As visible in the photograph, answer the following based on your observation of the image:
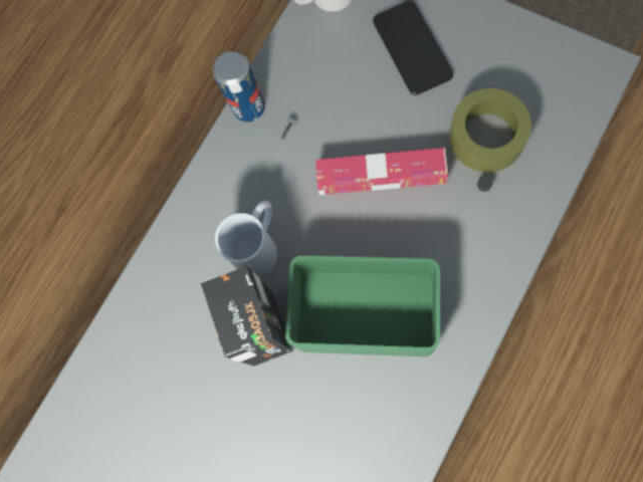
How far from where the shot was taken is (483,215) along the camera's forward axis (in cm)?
99.3

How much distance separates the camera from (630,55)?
1.031 metres

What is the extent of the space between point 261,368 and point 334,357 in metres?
0.105

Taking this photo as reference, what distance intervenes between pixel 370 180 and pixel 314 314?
212 mm

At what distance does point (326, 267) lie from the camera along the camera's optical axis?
95.9 cm

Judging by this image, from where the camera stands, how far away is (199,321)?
3.273ft

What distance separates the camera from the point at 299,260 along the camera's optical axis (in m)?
0.918

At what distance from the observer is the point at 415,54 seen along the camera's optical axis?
41.69 inches

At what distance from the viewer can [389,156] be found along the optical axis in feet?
3.246

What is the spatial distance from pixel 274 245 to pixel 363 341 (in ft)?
0.631

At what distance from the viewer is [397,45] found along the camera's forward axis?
106.6 cm

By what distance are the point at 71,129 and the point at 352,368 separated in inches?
55.07

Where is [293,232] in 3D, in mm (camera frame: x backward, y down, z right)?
(-1016, -13, -42)

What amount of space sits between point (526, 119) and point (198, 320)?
1.848 feet

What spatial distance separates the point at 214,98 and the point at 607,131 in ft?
3.653

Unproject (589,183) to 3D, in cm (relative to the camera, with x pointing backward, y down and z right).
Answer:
(-180.3, -15.6, 72.3)

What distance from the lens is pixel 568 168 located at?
3.272 feet

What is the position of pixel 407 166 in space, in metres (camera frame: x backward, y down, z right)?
(-0.983, -0.109, 0.126)
